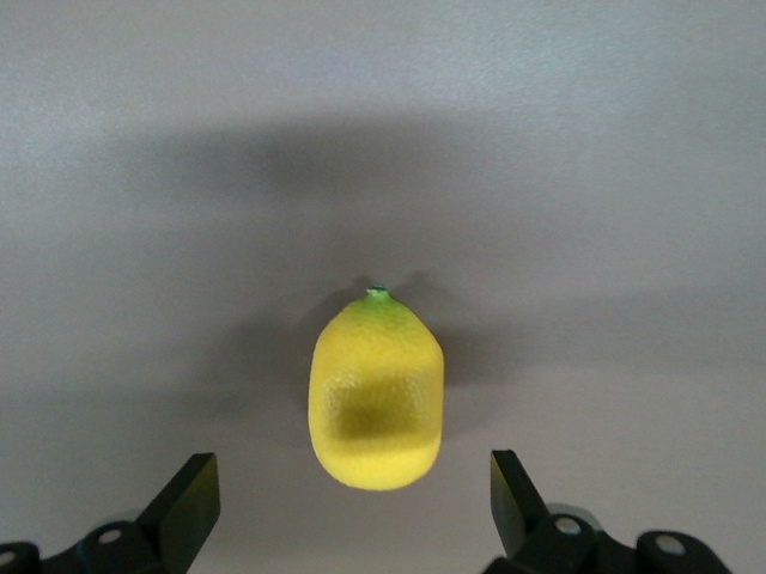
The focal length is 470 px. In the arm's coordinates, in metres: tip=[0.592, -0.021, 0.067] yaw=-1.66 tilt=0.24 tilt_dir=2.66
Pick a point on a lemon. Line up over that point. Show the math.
Lemon: at (376, 383)
Going straight down, the gripper lands at: (362, 424)
Error right in the picture ≈ 0.006 m
Error up in the picture ≈ 0.017 m
Picture right, in the arm's axes = (cos(yaw), sin(yaw)) = (cos(-1.66), sin(-1.66)) = (-0.089, -0.996)
Picture up, in the arm's axes = (-sin(yaw), cos(yaw)) = (0.996, -0.089)
Move = error right × picture right + error up × picture up = 0.006 × (-0.089, -0.996) + 0.017 × (0.996, -0.089) = (0.016, -0.007) m
Target = tip + move = (0.592, -0.021) + (0.016, -0.007) = (0.608, -0.028) m
Distance to move = √(0.016² + (-0.007)²) = 0.017 m
Already lined up (within 0.02 m)? 0.017 < 0.02, so yes
